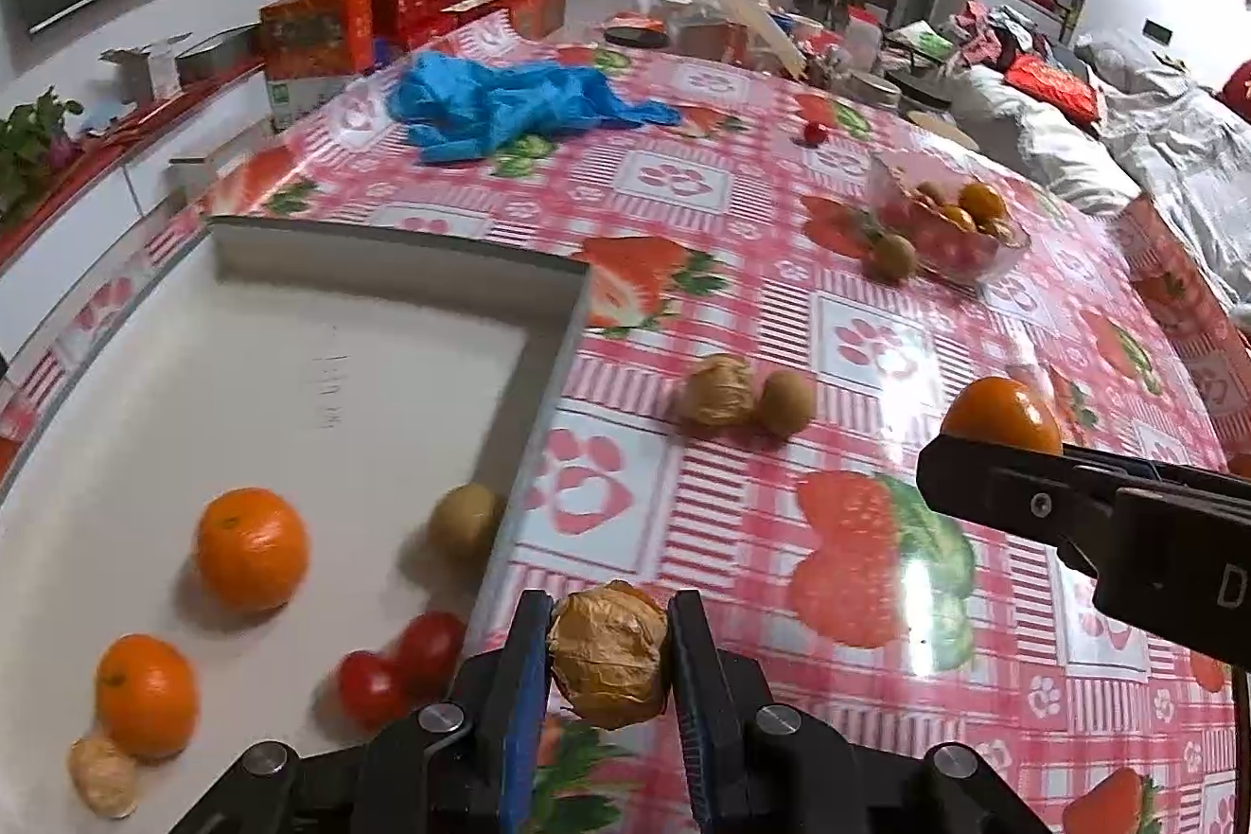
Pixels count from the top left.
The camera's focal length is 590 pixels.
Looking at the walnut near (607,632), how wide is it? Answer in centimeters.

Approximately 2.0 cm.

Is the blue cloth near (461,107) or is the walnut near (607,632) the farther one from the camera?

The blue cloth.

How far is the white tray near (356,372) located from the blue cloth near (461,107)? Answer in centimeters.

Approximately 25.8 cm.

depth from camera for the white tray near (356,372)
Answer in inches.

Approximately 8.8 in.

